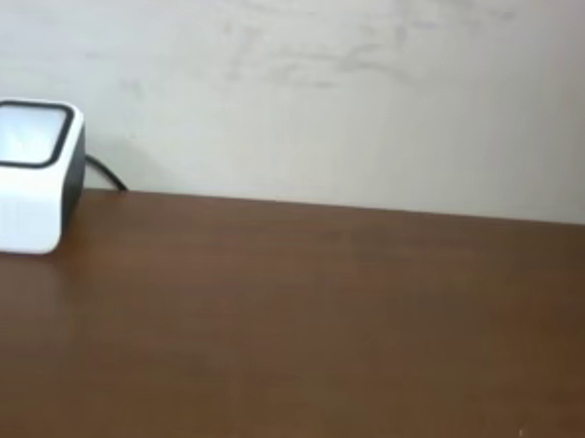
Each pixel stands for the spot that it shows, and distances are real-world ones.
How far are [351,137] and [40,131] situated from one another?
11.17 inches

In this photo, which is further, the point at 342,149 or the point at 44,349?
the point at 342,149

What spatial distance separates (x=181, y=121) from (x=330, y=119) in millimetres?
139

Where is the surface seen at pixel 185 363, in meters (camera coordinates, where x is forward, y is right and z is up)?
(0.388, -0.066, -0.089)

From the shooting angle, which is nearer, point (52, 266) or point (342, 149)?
point (52, 266)

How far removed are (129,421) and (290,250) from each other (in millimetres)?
242

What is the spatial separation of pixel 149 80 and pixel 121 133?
0.058m

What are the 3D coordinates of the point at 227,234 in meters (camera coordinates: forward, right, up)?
(0.556, -0.058, -0.014)

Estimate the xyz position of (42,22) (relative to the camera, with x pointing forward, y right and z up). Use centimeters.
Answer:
(55.7, -22.0, 17.3)

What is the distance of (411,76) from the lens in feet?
1.996

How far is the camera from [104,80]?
1.908ft

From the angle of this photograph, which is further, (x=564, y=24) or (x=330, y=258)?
(x=564, y=24)

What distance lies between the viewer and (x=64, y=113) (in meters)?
0.532

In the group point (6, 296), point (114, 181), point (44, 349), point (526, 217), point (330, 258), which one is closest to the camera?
point (44, 349)

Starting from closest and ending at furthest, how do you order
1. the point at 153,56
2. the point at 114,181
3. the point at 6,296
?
1. the point at 6,296
2. the point at 153,56
3. the point at 114,181

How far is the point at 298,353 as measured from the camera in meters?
0.413

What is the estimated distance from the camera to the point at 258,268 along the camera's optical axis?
510 millimetres

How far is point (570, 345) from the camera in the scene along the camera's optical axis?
1.532 feet

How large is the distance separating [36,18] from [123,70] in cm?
8.7

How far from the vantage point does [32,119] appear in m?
0.519

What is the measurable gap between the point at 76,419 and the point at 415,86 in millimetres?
427

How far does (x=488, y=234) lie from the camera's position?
628mm

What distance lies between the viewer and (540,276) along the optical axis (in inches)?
21.99
